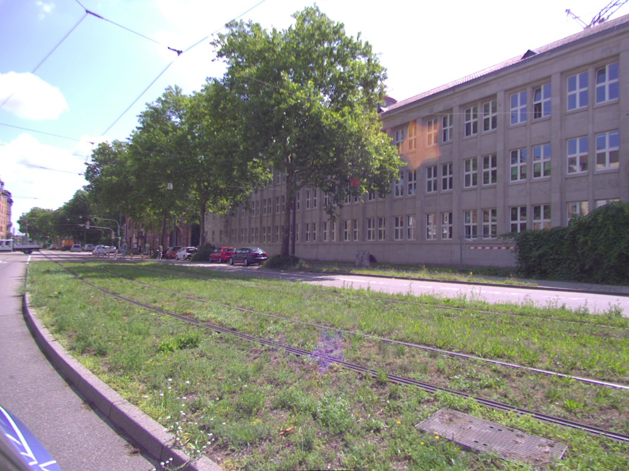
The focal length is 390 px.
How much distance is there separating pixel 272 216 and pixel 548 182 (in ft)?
106

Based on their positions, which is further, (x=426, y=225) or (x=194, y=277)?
(x=426, y=225)

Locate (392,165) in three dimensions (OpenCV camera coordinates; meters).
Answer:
(5.12, -4.45, 25.33)

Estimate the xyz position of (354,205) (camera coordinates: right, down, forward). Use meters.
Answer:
(3.69, -2.71, 36.43)

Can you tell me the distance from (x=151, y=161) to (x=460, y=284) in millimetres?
27646

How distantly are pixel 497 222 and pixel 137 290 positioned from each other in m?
26.8

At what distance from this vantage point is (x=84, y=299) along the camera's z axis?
9170 millimetres

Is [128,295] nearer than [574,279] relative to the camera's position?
Yes

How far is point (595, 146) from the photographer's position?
20.4m

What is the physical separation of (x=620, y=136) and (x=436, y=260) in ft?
42.2

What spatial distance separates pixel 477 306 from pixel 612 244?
943 cm

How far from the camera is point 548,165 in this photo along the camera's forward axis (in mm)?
22616

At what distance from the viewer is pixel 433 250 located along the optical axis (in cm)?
2835

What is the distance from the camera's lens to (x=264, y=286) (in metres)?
12.9

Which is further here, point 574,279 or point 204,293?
point 574,279

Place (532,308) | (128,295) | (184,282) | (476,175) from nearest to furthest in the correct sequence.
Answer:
(532,308)
(128,295)
(184,282)
(476,175)

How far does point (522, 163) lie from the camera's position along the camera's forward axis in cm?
2383

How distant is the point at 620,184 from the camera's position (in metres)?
19.5

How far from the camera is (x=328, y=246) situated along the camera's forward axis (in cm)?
3869

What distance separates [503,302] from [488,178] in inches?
809

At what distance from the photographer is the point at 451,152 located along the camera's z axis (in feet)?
91.3

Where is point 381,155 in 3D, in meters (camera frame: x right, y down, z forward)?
(3.71, -4.27, 21.45)

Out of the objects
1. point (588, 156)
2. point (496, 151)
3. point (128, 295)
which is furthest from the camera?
point (496, 151)
